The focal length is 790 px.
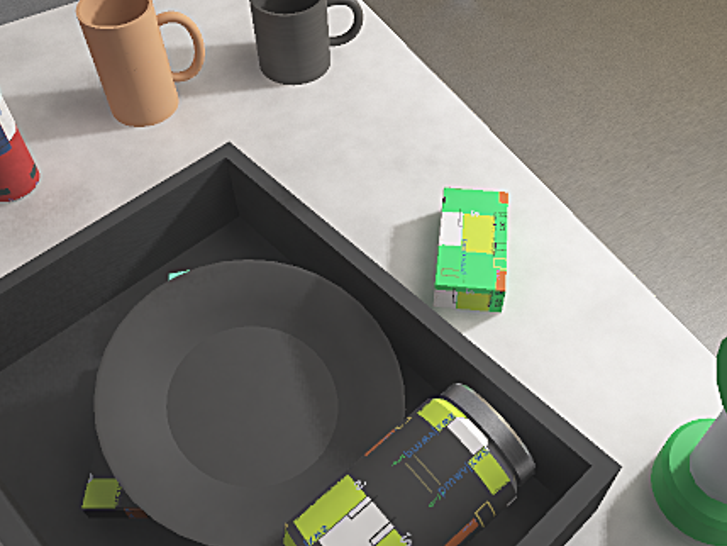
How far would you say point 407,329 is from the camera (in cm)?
57.4

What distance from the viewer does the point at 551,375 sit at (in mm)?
606

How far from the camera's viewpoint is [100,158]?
763 millimetres

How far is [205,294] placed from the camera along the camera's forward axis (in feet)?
1.884

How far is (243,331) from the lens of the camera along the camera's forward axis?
57.9cm

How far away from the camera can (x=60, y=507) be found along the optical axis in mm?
548

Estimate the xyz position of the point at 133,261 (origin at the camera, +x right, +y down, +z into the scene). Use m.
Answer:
(-0.187, -0.008, 0.649)

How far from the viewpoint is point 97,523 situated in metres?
0.541

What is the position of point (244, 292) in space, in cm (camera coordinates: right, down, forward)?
(-8.7, 1.5, 58.3)

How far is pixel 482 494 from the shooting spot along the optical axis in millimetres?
442

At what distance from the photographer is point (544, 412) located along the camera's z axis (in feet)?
1.653
